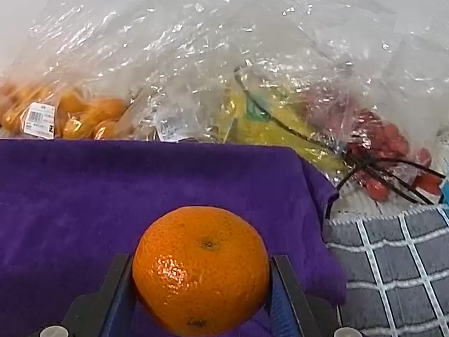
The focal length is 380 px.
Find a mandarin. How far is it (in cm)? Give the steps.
Position in the image: (198, 261)
Edges: (132, 272), (268, 272)
Apparent size = 268 − 132 = 136 px
Physical size ≈ 3.9 cm
Depth = focal length × physical size / apparent size = 380 × 3.9 / 136 = 10.9 cm
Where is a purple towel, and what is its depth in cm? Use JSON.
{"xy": [21, 226], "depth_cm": 29.6}
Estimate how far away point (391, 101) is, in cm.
34.8
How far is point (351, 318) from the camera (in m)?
0.23
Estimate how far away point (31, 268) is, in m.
0.26
